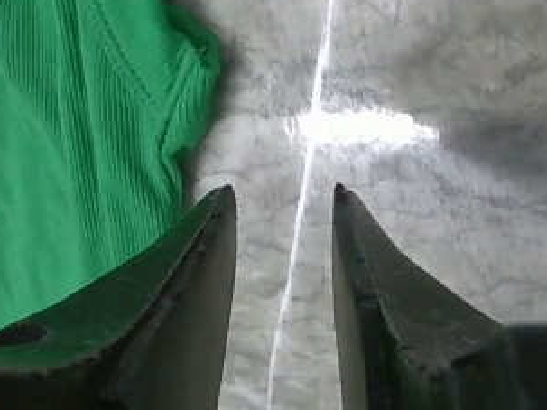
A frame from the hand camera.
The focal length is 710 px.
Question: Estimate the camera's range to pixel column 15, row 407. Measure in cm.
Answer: About 4.9 centimeters.

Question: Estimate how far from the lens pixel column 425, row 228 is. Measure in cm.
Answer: About 17.3 centimeters.

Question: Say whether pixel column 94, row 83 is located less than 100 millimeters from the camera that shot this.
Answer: No.

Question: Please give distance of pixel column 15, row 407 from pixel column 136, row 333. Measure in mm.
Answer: About 30 millimeters.

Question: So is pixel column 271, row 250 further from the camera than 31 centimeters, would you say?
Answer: No.

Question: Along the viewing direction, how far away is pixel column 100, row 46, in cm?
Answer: About 19.5 centimeters.

